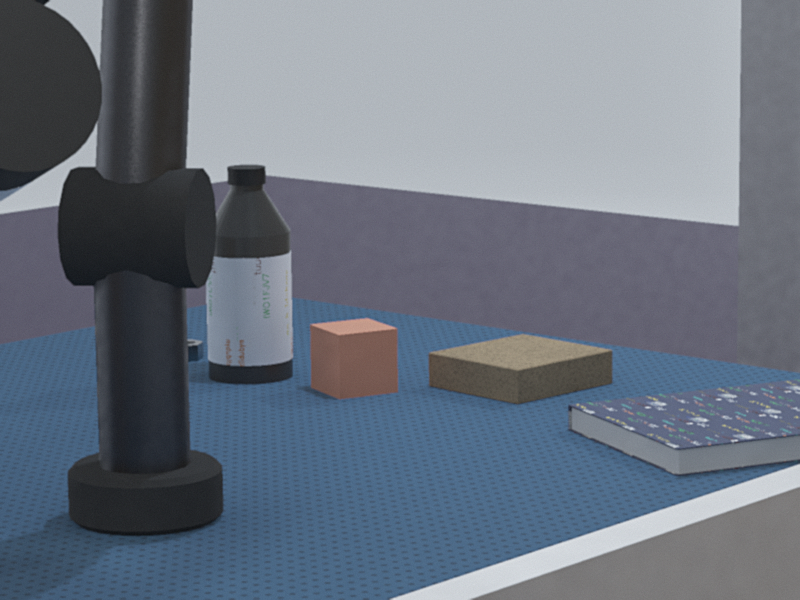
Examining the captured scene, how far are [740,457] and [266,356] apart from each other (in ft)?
1.449

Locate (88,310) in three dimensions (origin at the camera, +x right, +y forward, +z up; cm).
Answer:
(-71.1, 600.3, -2.4)

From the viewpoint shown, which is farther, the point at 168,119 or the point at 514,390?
the point at 514,390

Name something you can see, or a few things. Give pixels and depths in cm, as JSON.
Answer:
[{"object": "box", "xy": [520, 368], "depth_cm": 195.9}]

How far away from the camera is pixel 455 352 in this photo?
2022 millimetres

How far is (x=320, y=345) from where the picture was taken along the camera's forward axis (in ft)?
6.587

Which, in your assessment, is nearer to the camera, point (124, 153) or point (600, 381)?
point (124, 153)

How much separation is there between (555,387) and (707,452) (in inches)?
10.17

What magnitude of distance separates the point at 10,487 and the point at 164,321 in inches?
7.92

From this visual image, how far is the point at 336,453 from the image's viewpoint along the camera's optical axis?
5.946 feet

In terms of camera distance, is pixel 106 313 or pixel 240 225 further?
pixel 240 225

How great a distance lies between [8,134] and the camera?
3.630 feet

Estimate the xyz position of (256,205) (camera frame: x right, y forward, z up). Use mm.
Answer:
(-111, 2034, 73)

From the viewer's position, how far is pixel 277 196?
786.8cm

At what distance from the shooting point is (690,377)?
2.051 meters

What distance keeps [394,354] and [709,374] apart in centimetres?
25.5

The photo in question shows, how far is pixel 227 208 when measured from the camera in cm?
203.7

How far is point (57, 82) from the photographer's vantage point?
1.121 metres
